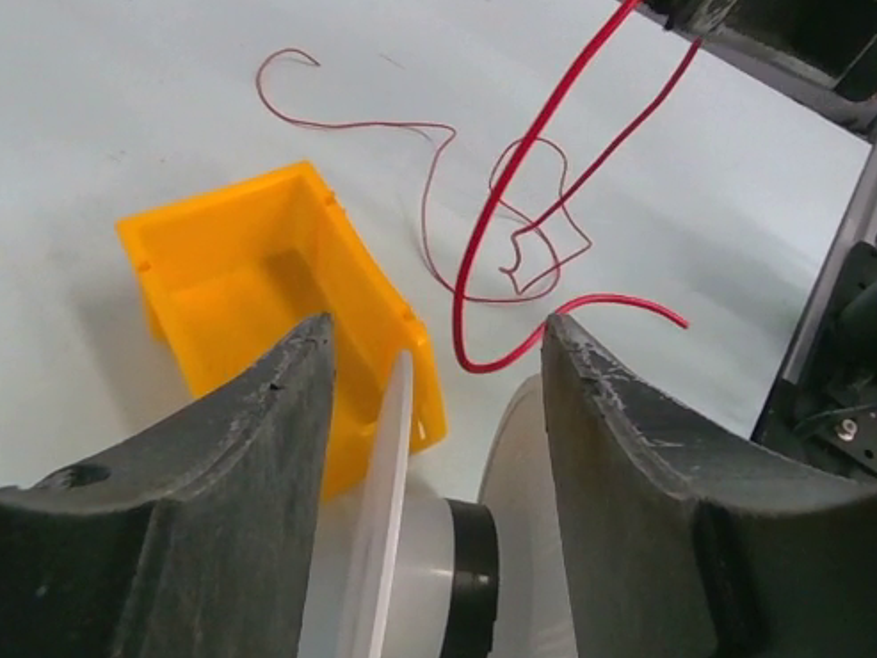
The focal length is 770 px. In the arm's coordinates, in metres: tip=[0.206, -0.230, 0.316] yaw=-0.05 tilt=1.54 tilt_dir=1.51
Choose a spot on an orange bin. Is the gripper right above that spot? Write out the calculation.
Orange bin: pixel (249, 256)
Where the gripper would land: (378, 513)
Offset right in the picture ≈ -0.075 m
Offset up in the picture ≈ 0.219 m
Picture right, in the arm's axes = (cos(yaw), sin(yaw)) = (cos(-0.05), sin(-0.05)) = (0.999, -0.050)
Picture up, in the arm's axes = (-sin(yaw), cos(yaw)) = (0.050, 0.999)
Move = offset right × picture right + offset up × picture up = -0.075 × (0.999, -0.050) + 0.219 × (0.050, 0.999) = (-0.064, 0.223) m
New position = tip + move = (0.206, -0.230) + (-0.064, 0.223) = (0.142, -0.007) m
Distance to move = √((-0.064)² + 0.223²) = 0.232 m
Lined up (within 0.02 m)? 0.232 ≥ 0.02, so no
